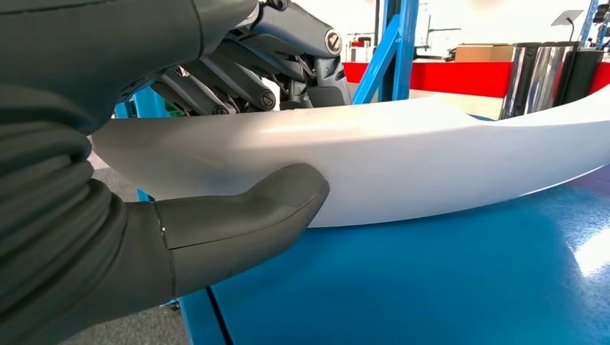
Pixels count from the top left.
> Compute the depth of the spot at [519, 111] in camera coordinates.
~0.330 m
